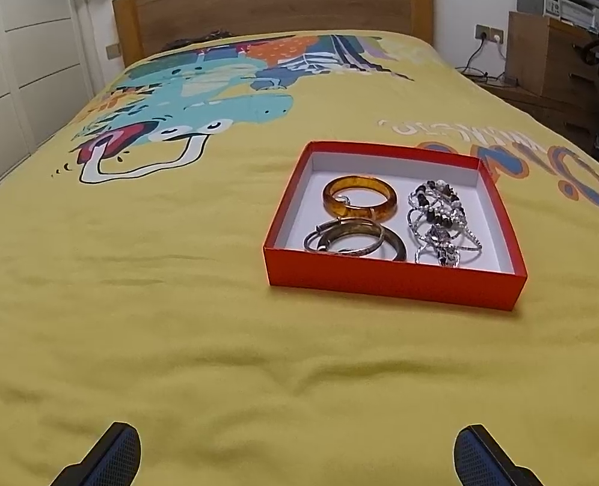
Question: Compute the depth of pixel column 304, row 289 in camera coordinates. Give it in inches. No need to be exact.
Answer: about 11in

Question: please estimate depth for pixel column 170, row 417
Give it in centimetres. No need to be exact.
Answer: about 21cm

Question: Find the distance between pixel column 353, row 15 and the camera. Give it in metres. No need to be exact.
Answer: about 1.57m

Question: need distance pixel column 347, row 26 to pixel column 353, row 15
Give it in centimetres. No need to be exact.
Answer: about 7cm

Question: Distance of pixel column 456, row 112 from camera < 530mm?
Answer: no

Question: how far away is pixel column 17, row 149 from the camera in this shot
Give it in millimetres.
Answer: about 1186mm

